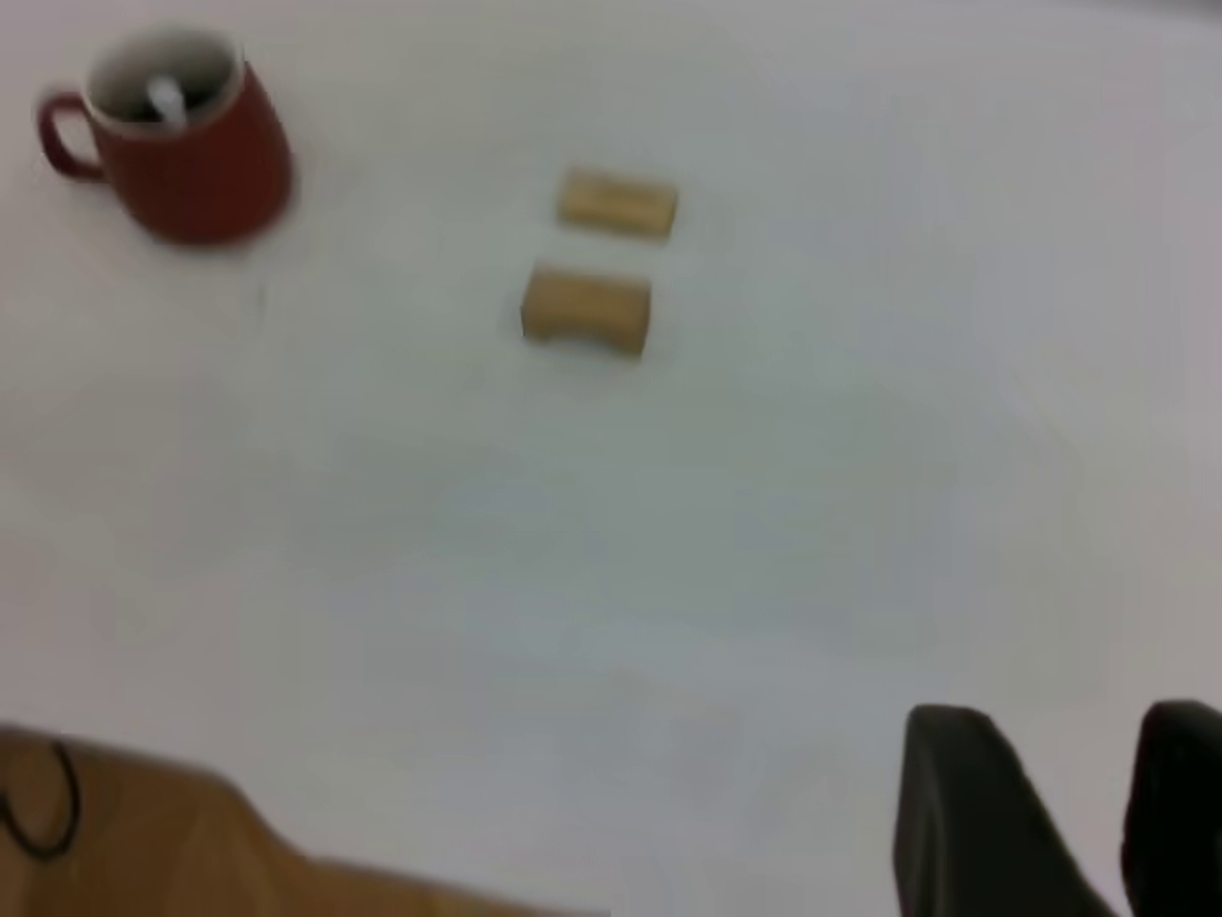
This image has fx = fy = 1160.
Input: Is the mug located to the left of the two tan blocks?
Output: Yes, it is.
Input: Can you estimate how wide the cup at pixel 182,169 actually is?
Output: Approximately 0.092 meters.
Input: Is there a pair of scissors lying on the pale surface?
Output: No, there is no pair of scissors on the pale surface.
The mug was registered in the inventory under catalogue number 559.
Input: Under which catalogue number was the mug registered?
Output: Catalogue number 559.
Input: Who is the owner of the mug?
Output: The owner of the mug cannot be determined from the photo.
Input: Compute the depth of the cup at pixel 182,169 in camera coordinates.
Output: Approximately 0.577 meters.
